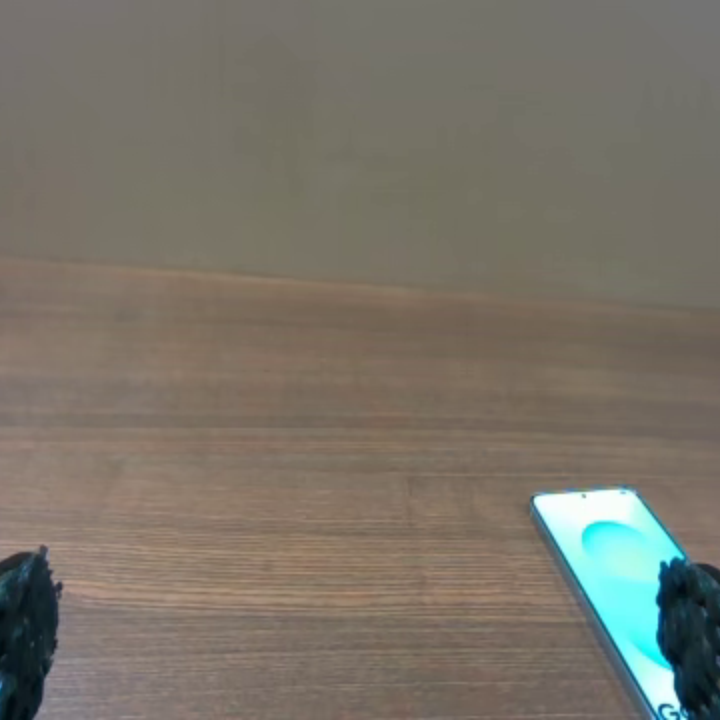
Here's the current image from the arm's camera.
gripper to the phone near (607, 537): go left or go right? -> right
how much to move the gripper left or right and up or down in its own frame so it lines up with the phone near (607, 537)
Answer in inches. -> right 5.0 and down 6.5
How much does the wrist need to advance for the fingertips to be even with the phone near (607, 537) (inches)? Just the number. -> 7.9
